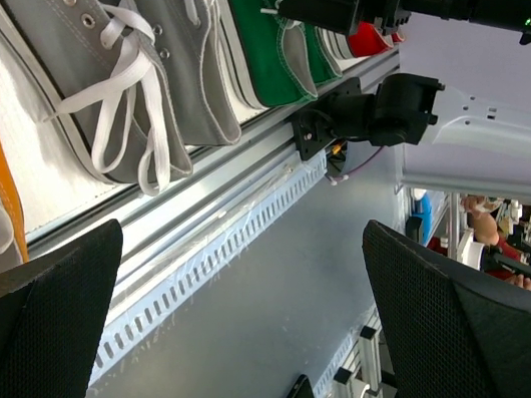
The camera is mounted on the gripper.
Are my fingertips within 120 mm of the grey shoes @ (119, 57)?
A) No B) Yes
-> A)
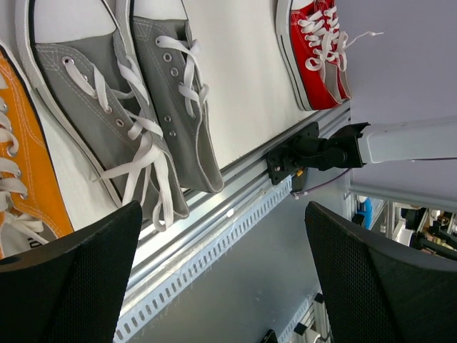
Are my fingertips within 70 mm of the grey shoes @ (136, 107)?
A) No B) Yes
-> A)
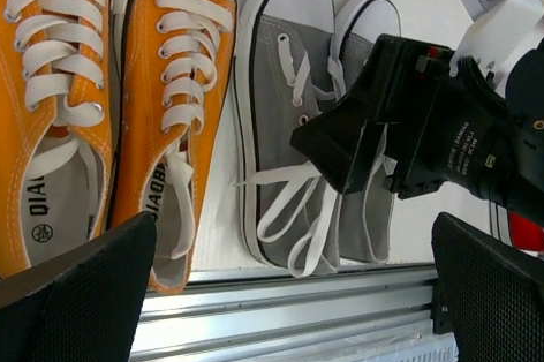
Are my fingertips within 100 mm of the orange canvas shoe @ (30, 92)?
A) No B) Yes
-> A)
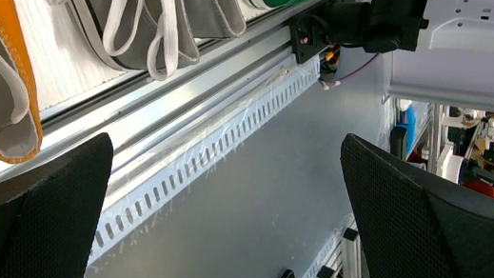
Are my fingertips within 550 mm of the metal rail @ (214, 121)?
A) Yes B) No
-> A)
